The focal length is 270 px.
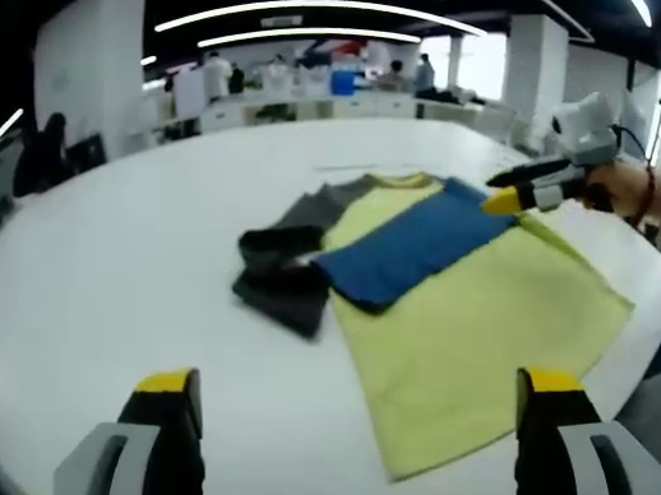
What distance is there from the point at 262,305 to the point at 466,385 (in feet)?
0.60

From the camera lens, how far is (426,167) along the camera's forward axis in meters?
0.54

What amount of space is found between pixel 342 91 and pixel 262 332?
98.87 inches

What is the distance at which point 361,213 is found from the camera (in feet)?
1.22

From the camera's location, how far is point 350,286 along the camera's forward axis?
25.3 cm

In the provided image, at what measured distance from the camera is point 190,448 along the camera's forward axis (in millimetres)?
60

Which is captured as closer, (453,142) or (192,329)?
(192,329)

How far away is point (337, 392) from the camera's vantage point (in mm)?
172

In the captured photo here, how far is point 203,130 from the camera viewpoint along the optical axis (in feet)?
6.49

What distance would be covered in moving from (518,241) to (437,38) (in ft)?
22.25

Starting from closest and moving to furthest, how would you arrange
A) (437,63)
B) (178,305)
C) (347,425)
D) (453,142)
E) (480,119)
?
1. (347,425)
2. (178,305)
3. (453,142)
4. (480,119)
5. (437,63)

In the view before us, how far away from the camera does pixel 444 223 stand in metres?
0.34

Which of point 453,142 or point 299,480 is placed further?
point 453,142

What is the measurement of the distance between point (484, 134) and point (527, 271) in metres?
2.49

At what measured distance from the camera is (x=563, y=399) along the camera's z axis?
55mm

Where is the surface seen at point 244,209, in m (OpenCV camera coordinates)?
(-0.132, -0.058, 0.397)

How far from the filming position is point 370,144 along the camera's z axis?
67.9cm

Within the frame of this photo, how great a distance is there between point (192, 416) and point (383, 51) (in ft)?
21.66

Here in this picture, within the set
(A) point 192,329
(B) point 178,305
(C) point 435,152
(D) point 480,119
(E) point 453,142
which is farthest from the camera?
(D) point 480,119

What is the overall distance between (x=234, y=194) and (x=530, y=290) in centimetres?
46.0

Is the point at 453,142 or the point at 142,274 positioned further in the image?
the point at 453,142

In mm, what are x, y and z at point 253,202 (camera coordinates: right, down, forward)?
(-124, -72, 417)

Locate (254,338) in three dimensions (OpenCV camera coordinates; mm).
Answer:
(-65, 75, 212)
